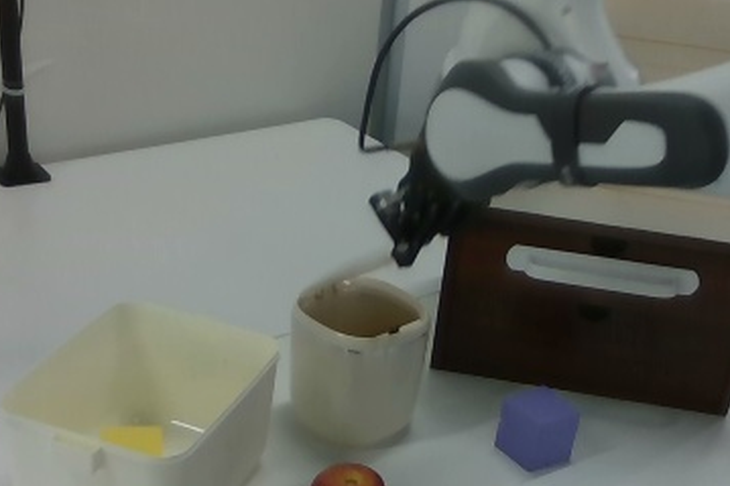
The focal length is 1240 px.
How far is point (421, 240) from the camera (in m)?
1.197
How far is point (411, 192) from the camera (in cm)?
111.6
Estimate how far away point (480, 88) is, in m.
0.884
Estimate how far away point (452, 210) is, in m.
1.156
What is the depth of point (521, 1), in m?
0.937
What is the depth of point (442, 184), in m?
1.093
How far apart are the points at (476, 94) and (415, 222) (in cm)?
28.3
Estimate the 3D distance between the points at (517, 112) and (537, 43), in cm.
12.5
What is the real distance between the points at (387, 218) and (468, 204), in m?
0.098
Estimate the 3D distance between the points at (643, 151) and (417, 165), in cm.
33.4
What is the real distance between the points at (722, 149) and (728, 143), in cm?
0.5
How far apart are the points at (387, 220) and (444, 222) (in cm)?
6.5
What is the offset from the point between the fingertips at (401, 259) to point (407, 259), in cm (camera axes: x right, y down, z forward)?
0.5, 0.2, -1.6
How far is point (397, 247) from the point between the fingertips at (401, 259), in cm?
2.5
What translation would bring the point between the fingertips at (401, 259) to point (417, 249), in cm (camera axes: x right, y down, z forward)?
1.5, -0.7, -2.4
